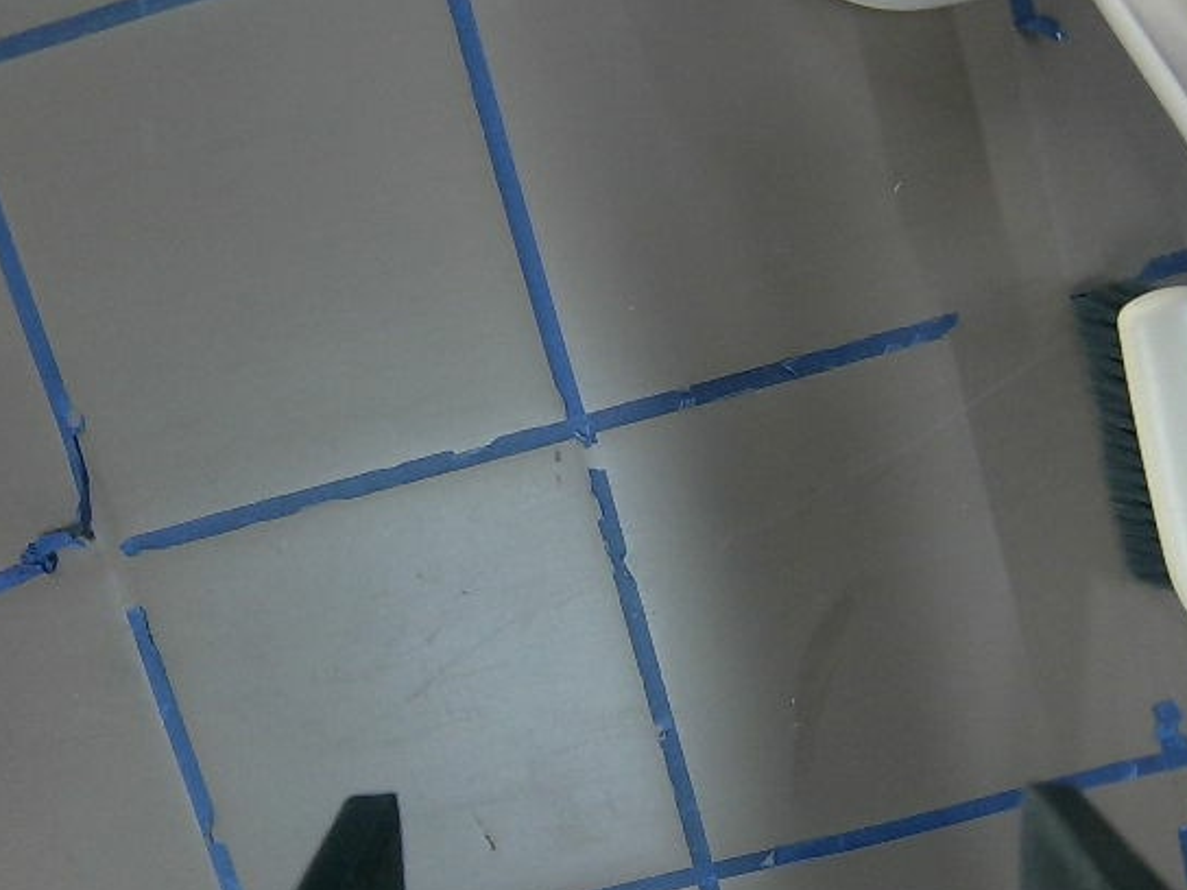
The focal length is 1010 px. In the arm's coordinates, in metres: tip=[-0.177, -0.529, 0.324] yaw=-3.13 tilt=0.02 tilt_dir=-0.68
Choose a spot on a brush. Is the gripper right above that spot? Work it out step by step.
Brush: at (1150, 339)
Going straight down, the gripper lands at: (669, 504)
Gap right in the picture ≈ 0.199 m
Gap up in the picture ≈ 0.076 m
Picture right, in the arm's axes = (cos(yaw), sin(yaw)) = (cos(-3.13), sin(-3.13)) = (-1.000, -0.012)
Picture up, in the arm's axes = (-sin(yaw), cos(yaw)) = (0.012, -1.000)
Move = gap right × picture right + gap up × picture up = 0.199 × (-1.000, -0.012) + 0.076 × (0.012, -1.000) = (-0.198, -0.078) m
Target = tip + move = (-0.177, -0.529) + (-0.198, -0.078) = (-0.375, -0.607) m
Distance to move = √((-0.198)² + (-0.078)²) = 0.213 m
Lined up (within 0.02 m)? 0.213 ≥ 0.02, so no
